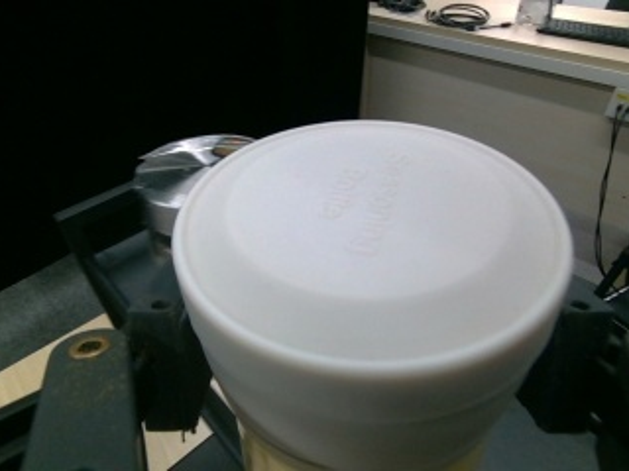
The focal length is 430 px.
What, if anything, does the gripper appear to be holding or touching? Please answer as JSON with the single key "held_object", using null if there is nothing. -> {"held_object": "container with a white lid"}
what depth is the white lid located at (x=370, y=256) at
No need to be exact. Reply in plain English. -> Somewhere near 0.07 m.
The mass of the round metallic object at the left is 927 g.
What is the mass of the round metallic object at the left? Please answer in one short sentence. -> The mass of the round metallic object is 927 g.
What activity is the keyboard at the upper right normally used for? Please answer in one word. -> Typing
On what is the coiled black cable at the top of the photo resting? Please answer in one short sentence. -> The coiled black cable is resting on a light-coloured desk or counter.
